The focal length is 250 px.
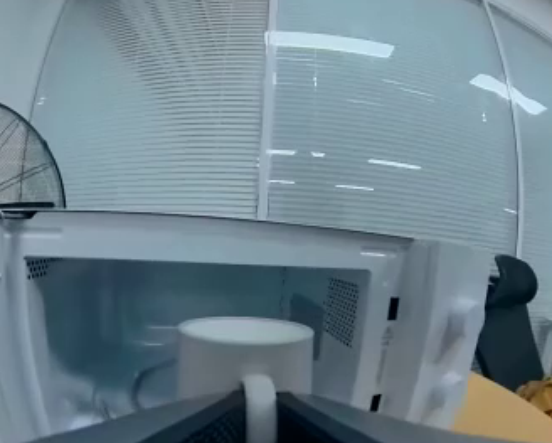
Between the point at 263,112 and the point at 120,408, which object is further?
the point at 263,112

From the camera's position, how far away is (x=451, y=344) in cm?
20.3

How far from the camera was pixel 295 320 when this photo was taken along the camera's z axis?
0.36 m

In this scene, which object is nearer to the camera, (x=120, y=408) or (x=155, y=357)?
(x=120, y=408)

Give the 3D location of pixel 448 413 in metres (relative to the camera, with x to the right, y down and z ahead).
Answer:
(0.200, 0.202, 0.205)

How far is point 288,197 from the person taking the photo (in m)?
0.86

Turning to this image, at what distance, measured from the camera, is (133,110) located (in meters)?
0.89

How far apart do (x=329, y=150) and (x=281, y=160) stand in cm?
16.7

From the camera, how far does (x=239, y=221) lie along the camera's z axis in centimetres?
18.2

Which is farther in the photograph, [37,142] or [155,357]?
[37,142]

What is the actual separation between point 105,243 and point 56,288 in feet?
0.31

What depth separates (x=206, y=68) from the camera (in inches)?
35.74

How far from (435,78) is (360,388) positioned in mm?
1195

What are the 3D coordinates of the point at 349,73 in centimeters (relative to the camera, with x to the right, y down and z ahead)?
(27.7, -56.5, 91.8)

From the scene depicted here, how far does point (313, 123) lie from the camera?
2.929ft

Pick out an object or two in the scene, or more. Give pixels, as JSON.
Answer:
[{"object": "cup", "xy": [243, 347]}]

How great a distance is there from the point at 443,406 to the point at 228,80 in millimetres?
1061

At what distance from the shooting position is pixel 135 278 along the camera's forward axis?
387mm
